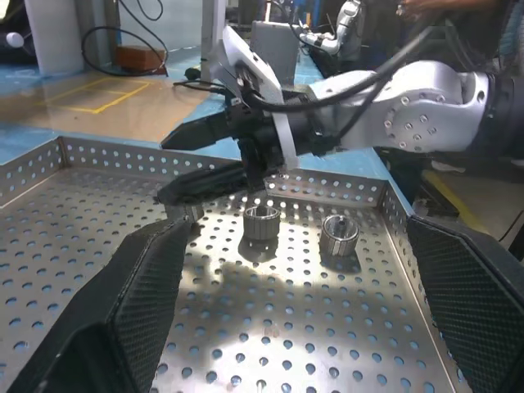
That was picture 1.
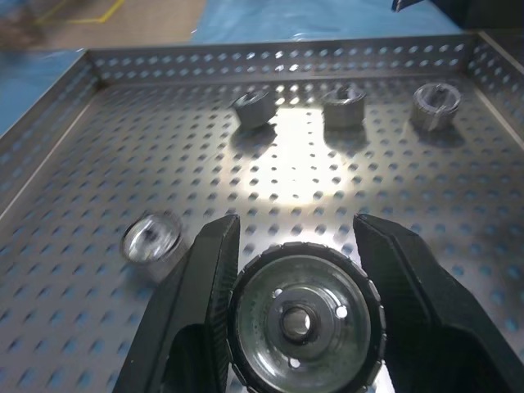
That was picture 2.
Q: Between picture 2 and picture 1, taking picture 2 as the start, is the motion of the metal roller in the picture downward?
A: yes
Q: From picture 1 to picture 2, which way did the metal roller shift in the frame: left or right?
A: right
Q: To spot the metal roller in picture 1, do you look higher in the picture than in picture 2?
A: no
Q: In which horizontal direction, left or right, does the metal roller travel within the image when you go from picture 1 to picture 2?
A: right
